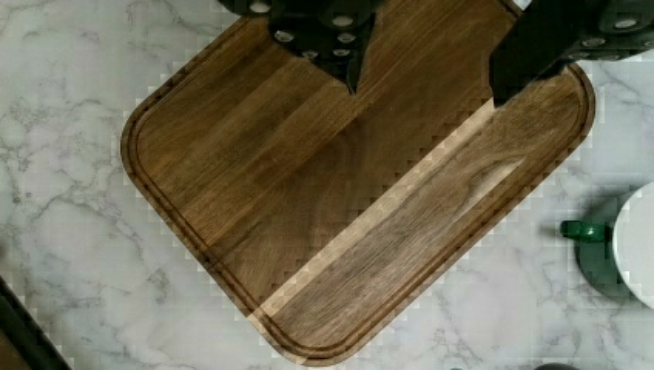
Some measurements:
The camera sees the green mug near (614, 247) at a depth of 37.6 centimeters.
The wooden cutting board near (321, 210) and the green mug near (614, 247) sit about 24.4 centimeters from each other.
